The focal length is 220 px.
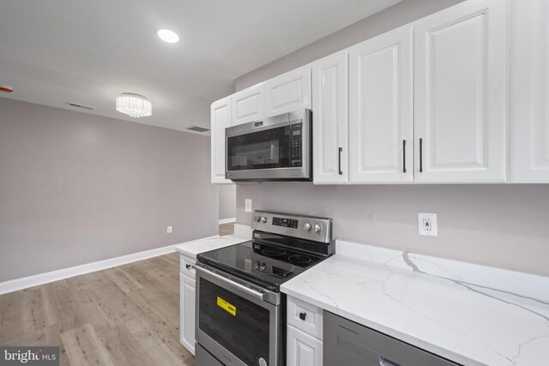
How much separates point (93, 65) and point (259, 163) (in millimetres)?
1946

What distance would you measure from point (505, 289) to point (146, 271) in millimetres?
4044

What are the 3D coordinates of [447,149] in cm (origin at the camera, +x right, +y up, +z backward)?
(77, 15, -100)

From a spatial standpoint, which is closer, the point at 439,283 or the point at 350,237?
the point at 439,283

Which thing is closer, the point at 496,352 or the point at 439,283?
the point at 496,352

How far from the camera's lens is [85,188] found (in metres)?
3.46

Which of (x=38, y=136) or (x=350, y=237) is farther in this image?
(x=38, y=136)

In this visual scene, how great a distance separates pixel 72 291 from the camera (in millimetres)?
2850

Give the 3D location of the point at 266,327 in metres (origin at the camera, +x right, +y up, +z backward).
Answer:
(-0.04, -0.74, -1.15)

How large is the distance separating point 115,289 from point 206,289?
225 cm

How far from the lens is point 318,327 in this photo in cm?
101

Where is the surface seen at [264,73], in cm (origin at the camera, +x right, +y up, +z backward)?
(-9, 106, -216)

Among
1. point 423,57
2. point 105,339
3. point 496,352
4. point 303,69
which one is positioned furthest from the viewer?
point 105,339

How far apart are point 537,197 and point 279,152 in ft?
4.23

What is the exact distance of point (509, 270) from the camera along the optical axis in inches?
42.4

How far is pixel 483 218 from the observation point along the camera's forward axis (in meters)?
1.15

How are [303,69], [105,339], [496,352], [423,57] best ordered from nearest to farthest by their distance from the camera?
[496,352] < [423,57] < [303,69] < [105,339]

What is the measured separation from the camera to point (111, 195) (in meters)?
3.73

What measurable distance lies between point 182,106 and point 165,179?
1740mm

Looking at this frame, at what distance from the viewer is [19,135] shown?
115 inches

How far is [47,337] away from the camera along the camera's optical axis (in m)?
2.02

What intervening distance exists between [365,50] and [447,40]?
0.36m

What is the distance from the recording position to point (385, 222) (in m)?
1.44
